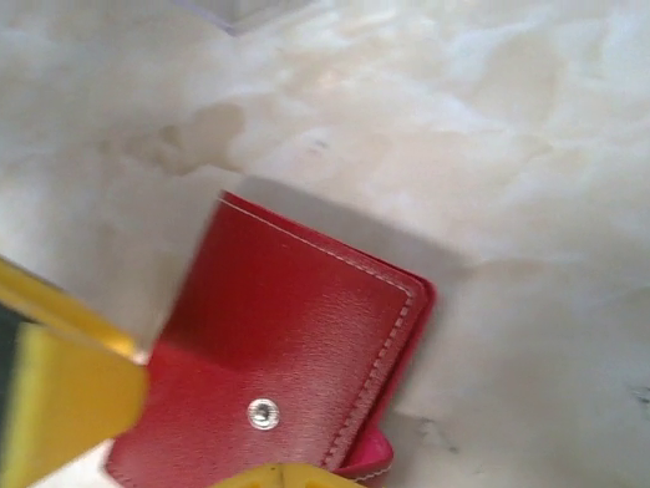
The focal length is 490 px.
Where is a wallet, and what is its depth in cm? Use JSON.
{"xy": [287, 342], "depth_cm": 13.7}
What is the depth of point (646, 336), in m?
0.111
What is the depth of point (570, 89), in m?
0.123
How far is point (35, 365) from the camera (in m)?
0.094
